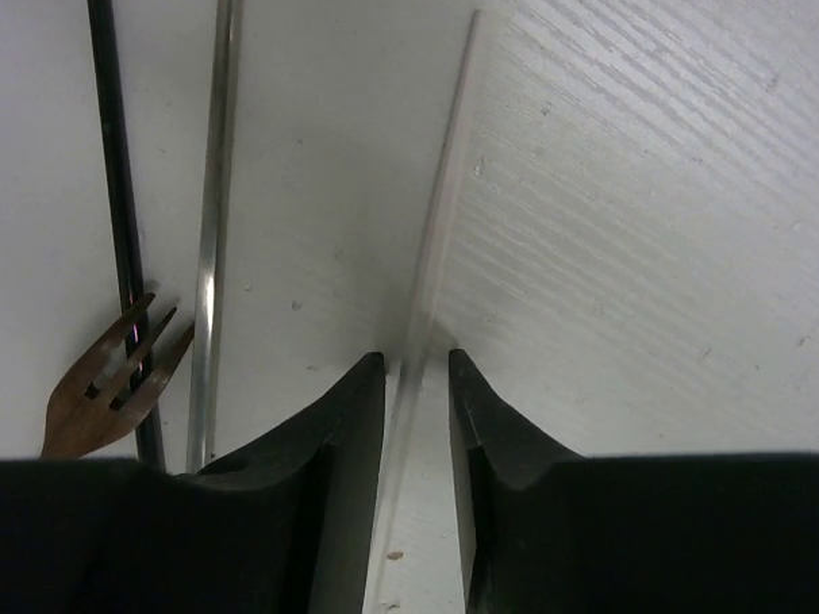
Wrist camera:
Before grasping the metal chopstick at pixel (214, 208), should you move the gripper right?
no
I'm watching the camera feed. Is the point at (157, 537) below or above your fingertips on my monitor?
below
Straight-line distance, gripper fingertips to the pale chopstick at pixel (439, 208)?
approx. 1.7in
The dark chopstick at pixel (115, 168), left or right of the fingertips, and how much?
left by 2.9in
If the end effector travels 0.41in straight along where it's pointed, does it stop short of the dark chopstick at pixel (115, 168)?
yes
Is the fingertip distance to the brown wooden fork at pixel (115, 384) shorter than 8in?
yes
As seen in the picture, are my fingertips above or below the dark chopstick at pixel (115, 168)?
below
